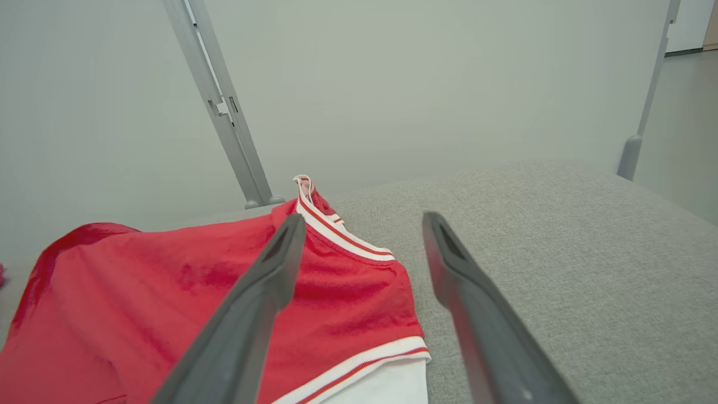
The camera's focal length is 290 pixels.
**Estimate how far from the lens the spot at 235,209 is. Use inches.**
The spot at 235,209 sits about 31.1 in away.

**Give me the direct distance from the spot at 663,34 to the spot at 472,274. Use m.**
About 0.944 m, straight-line.

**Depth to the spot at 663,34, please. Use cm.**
Approximately 63.1 cm.

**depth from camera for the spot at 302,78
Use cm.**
About 63.6 cm.

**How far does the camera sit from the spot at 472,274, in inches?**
It's roughly 3.2 in from the lens.

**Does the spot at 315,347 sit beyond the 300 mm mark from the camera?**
No

